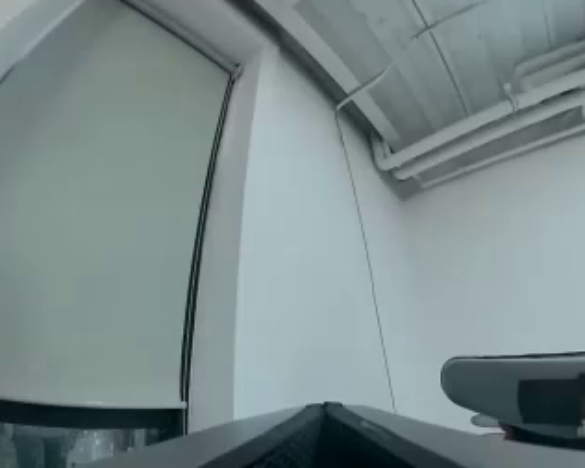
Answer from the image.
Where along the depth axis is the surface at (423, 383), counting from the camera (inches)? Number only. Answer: 52
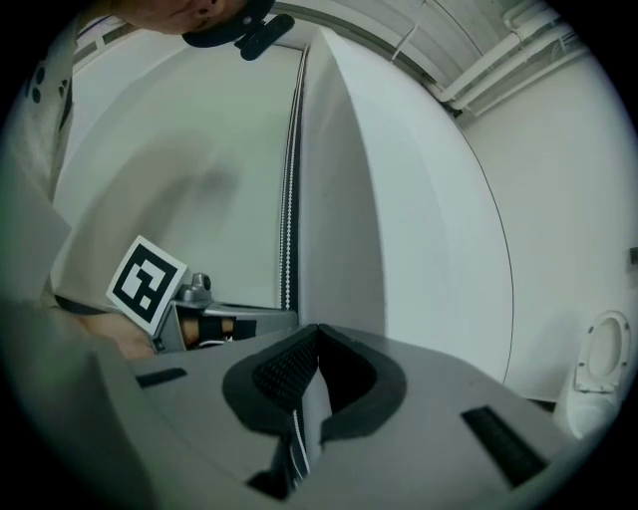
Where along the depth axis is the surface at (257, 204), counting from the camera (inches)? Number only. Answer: 10
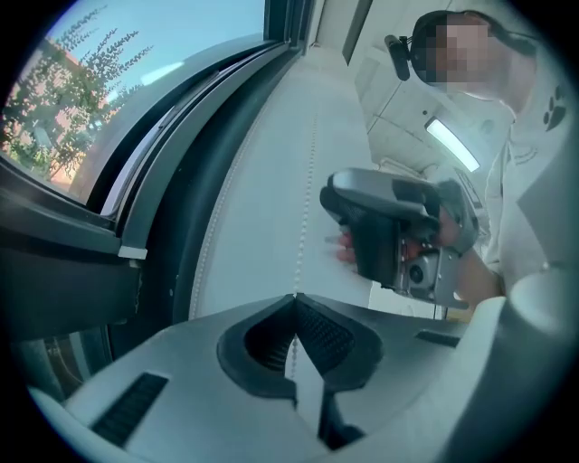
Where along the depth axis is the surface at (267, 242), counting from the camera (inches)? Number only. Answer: 6
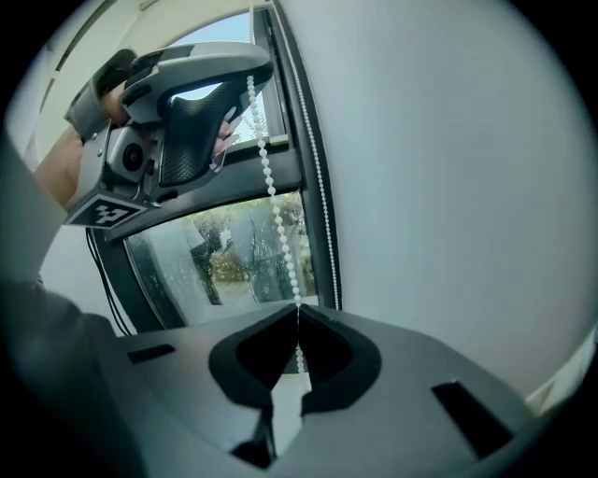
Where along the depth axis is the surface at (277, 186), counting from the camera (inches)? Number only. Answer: 10
